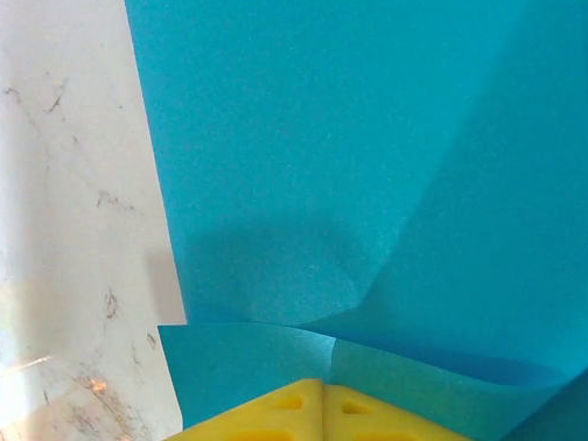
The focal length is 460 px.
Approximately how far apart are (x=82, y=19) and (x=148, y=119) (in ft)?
0.14

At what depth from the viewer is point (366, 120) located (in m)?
0.07

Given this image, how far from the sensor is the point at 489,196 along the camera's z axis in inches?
2.46

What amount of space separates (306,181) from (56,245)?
14.1 cm

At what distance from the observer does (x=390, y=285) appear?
0.08 metres

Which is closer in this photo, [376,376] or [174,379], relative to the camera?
[376,376]

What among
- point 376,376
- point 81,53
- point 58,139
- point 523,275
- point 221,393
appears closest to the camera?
point 523,275

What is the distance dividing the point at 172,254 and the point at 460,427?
0.08 metres

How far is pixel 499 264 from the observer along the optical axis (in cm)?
6.3

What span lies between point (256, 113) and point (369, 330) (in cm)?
4.7

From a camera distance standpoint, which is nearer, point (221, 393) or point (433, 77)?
point (433, 77)

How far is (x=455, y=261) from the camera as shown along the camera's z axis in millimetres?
68

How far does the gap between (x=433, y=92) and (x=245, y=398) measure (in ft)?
0.28

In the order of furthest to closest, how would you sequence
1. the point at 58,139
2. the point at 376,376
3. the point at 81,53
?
the point at 58,139, the point at 81,53, the point at 376,376

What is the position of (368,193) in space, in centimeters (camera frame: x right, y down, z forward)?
(1.2, -0.5, 7.6)

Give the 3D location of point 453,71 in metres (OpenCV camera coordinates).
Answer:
(0.022, -0.021, 0.063)

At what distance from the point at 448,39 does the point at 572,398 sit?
0.171 feet

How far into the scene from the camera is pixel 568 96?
0.05 metres

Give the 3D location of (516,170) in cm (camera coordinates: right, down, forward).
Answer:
(3.0, -0.7, 5.9)

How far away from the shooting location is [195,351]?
0.12 metres

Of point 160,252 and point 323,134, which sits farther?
point 160,252

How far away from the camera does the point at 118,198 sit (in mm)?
141

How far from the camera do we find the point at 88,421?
20.1 cm
